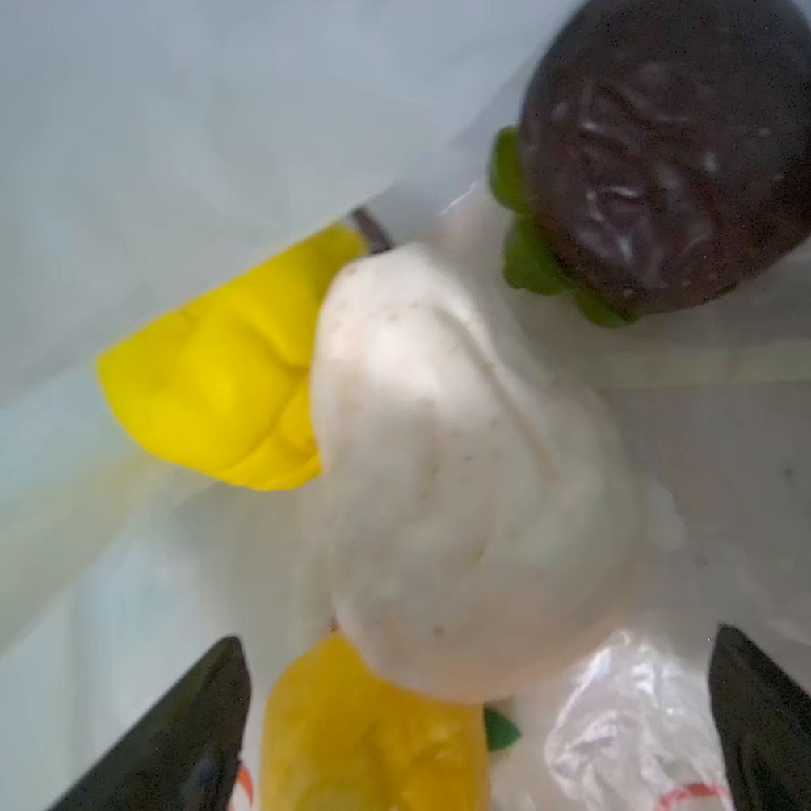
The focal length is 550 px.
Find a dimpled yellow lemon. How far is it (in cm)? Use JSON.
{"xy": [363, 745], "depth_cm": 11.6}
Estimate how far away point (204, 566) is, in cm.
19.5
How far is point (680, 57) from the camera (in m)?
0.089
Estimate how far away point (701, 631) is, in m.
0.129
